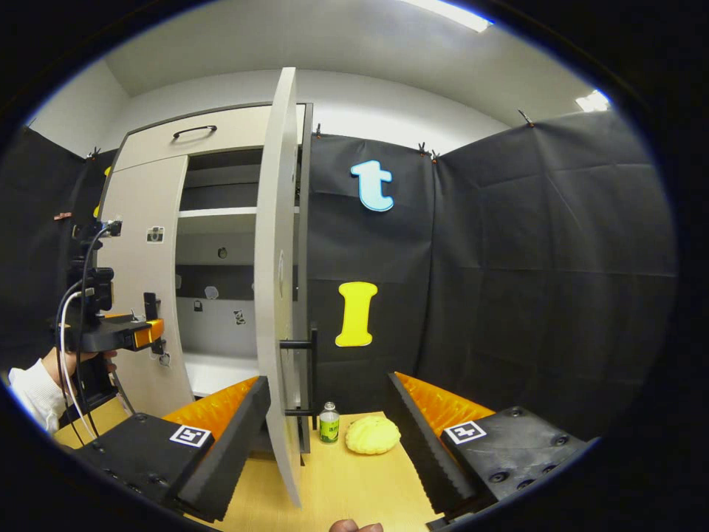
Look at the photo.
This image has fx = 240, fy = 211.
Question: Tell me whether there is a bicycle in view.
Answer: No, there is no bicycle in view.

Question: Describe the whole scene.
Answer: A wide, round fisheye view shows a pale cabinet with shelves beside black cloth hung along the walls, with a blue letter and a yellow letter-like shape on the cloth. Below, a small bottle and a lumpy yellow object rest on a light wooden surface between two black and orange gripper fingers. At the left, someone's hand holds another black and orange device with cables.

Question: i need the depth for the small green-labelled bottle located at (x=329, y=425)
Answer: 53.5 cm

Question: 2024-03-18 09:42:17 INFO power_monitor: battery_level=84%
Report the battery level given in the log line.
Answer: 84%

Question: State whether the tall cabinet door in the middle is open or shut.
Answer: Open

